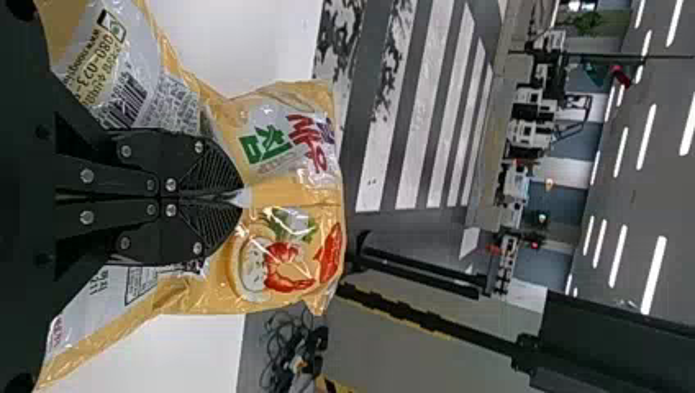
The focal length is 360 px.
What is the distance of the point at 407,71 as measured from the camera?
273.4cm

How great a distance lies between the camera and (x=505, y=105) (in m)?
6.852

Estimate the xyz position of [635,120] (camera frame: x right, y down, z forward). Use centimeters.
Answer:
(643.4, -170.7, 804.9)

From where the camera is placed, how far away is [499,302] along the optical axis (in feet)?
8.358

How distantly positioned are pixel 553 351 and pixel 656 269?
5100 millimetres

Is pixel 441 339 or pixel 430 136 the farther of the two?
pixel 430 136

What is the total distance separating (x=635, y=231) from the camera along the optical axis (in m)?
6.242

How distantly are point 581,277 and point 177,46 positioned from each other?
12547 millimetres

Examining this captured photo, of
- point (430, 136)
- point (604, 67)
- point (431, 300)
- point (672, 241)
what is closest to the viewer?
point (431, 300)

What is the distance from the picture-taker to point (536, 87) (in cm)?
806.2

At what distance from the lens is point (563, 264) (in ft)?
43.714

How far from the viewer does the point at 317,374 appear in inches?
88.27

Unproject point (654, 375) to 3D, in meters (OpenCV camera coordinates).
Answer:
(0.866, 0.521, 1.017)

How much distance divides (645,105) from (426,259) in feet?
21.739

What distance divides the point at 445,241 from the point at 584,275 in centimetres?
730.6

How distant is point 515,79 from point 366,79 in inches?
193.57

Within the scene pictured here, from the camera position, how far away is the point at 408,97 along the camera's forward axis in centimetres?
288.0

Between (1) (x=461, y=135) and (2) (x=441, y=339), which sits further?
(1) (x=461, y=135)

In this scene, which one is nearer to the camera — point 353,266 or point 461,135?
point 353,266

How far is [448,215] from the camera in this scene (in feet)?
16.345

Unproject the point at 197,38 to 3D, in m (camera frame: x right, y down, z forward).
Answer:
(-0.160, -0.161, 0.364)

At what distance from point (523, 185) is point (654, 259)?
3.809 m

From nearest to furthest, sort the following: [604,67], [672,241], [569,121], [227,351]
1. [227,351]
2. [672,241]
3. [604,67]
4. [569,121]
